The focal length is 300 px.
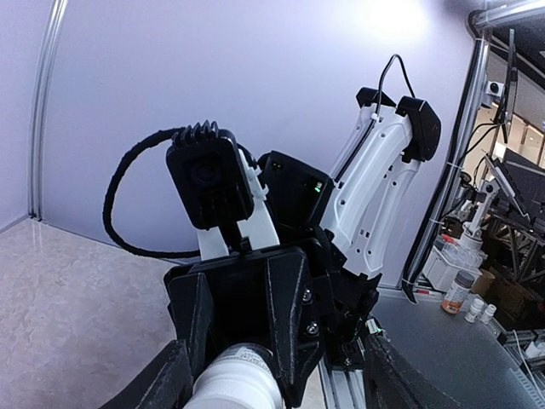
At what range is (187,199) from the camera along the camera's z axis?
0.490 ft

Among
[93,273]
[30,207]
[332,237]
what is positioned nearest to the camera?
[332,237]

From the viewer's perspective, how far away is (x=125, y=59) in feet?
1.843

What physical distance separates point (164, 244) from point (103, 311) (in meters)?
0.291

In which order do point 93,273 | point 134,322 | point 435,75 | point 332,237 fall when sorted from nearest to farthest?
point 332,237 < point 134,322 < point 93,273 < point 435,75

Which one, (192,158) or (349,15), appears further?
(349,15)

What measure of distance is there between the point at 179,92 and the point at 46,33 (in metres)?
0.402

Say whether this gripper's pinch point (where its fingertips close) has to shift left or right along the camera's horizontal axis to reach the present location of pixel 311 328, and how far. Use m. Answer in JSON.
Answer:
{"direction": "right", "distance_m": 0.019}

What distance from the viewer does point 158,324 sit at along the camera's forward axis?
0.434 meters

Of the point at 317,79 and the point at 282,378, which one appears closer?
the point at 282,378

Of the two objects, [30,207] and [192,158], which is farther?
[30,207]

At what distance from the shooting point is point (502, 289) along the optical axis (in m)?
2.608

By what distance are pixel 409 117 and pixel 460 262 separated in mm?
580

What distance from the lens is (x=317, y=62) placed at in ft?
1.889

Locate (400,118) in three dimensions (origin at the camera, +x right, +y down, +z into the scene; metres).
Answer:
(0.158, -0.107, 0.341)

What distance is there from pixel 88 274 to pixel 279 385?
53.1cm

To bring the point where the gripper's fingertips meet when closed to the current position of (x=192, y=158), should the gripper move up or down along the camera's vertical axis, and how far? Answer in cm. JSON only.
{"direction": "up", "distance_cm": 7.3}

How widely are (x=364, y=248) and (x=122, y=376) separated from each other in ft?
1.267

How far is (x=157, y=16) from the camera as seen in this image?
0.535 meters

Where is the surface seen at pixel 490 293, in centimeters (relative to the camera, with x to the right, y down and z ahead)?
(250.8, 102.3, 275.4)

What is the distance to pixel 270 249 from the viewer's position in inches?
7.00

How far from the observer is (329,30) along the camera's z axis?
21.78 inches

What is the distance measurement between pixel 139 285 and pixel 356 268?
0.384 m

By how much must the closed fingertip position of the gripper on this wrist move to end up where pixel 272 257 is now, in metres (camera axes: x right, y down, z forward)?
(-0.002, -0.023, 0.063)

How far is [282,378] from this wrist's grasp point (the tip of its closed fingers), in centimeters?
1.2

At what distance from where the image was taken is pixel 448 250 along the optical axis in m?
0.780

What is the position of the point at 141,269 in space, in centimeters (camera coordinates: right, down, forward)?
(-26.6, 13.0, 55.9)
